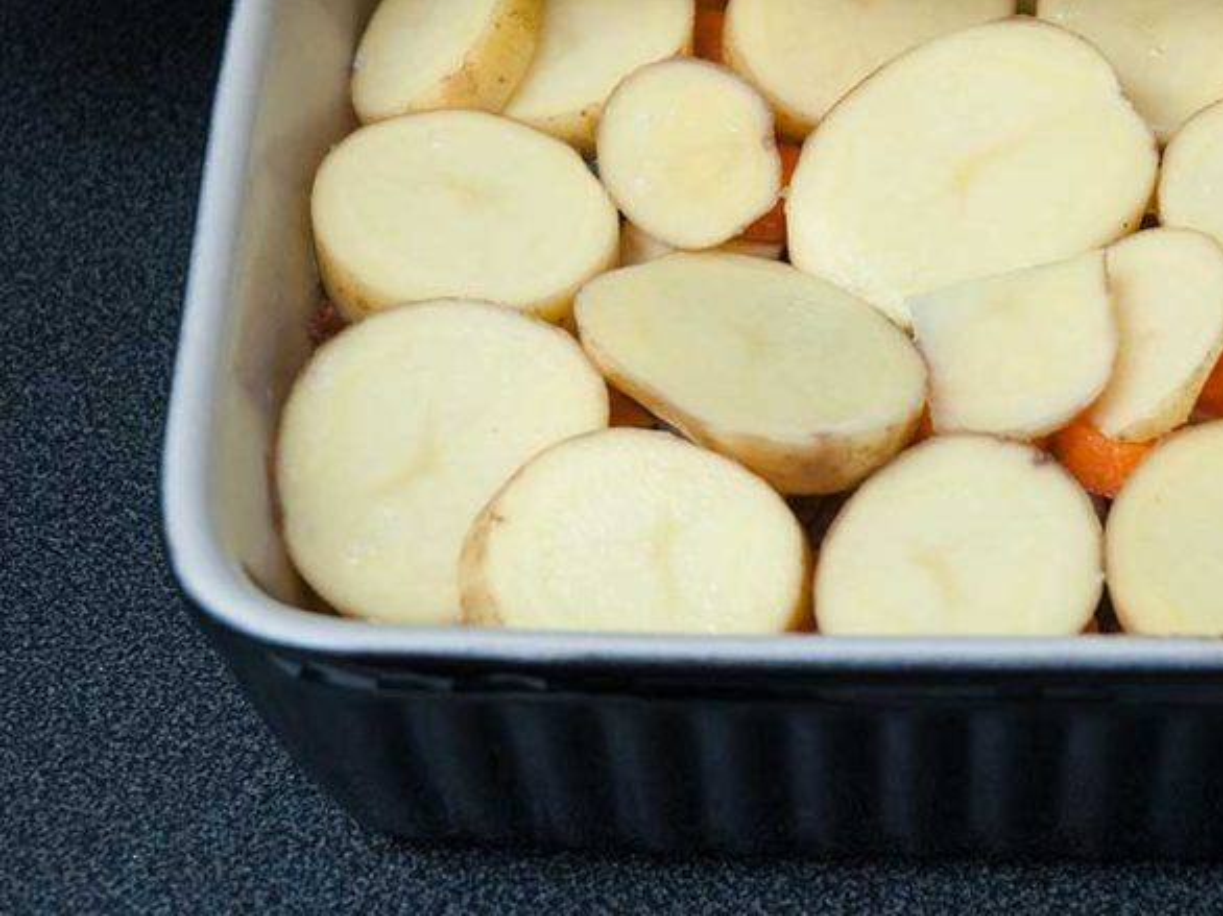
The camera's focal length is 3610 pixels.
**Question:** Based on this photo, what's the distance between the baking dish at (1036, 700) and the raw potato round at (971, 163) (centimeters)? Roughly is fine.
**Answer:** Straight line: 12 centimeters.

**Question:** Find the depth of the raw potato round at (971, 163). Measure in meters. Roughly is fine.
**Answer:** Roughly 0.64 meters.

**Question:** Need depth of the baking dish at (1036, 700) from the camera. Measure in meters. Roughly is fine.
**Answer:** Its depth is about 0.54 meters.

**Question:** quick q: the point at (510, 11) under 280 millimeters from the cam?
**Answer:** no

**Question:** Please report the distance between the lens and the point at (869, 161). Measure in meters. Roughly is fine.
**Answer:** 0.64 meters or so.

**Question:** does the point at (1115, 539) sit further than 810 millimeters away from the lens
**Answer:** no

